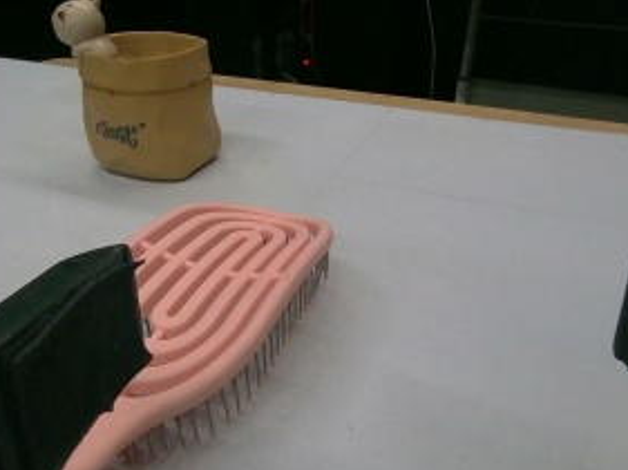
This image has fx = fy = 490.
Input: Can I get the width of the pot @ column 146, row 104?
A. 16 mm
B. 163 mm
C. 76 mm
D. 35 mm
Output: C.
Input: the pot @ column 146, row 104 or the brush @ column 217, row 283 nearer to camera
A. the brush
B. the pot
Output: A.
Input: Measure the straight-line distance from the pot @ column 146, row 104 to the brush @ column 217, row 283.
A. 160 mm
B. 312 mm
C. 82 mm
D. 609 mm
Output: A.
